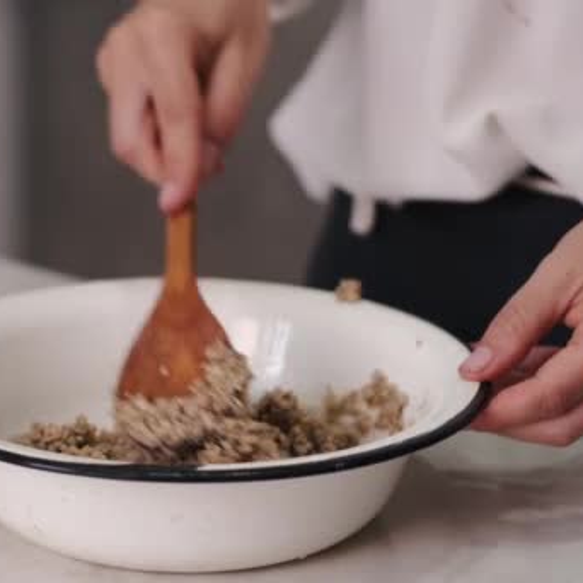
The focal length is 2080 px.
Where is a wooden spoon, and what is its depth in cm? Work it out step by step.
Pixel: (173, 324)
Edge pixels: (159, 398), (193, 205)
Size in pixels = √((193 − 159)² + (398 − 205)²) = 196 px
True size ≈ 10.4 cm
Depth = focal length × true size / size in pixels = 2080 × 10.4 / 196 = 110.4 cm
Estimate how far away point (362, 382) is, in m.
1.13
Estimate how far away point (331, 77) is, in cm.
134.9
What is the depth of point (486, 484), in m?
1.09
